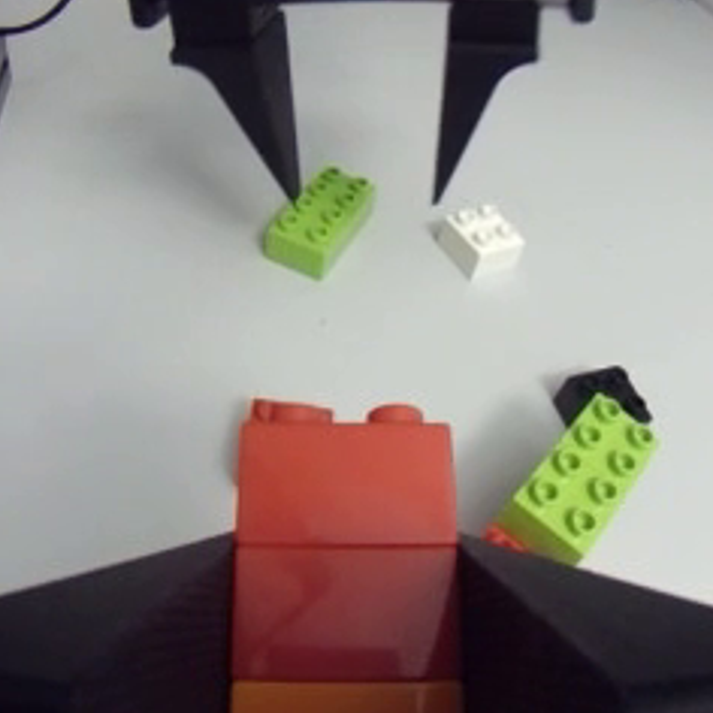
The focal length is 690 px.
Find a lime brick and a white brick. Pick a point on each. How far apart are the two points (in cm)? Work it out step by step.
Lime brick: at (318, 219), depth ≈ 32.9 cm
White brick: at (478, 240), depth ≈ 33.5 cm
Difference across the image ≈ 8.0 cm
Depth difference = 33.5 - 32.9 = 0.6 cm
Straight-line distance = sqrt(difference across the image^2 + depth difference^2) = sqrt(8.0^2 + 0.6^2) = 8.0 cm
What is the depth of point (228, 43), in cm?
21.1
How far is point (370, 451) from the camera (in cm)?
10.4
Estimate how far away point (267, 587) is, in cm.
9.4
